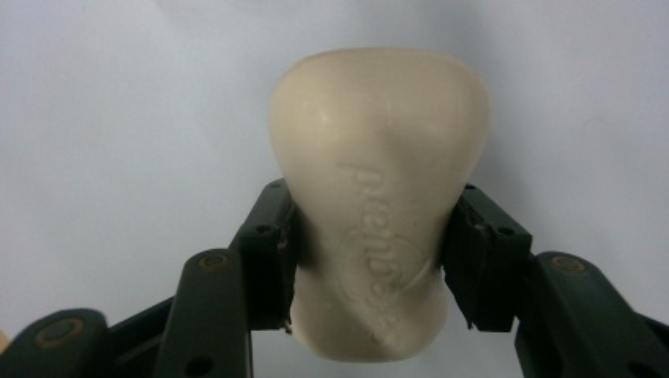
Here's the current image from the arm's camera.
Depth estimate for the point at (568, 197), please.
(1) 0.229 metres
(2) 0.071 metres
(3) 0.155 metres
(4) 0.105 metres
3
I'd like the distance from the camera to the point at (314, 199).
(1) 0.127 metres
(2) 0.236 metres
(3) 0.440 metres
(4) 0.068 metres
4
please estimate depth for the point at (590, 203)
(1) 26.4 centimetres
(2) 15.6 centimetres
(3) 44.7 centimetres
2
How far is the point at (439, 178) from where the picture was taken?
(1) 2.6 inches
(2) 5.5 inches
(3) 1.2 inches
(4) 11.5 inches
1
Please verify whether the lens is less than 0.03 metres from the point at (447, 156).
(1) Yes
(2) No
2
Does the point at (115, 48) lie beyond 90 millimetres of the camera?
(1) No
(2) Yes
2
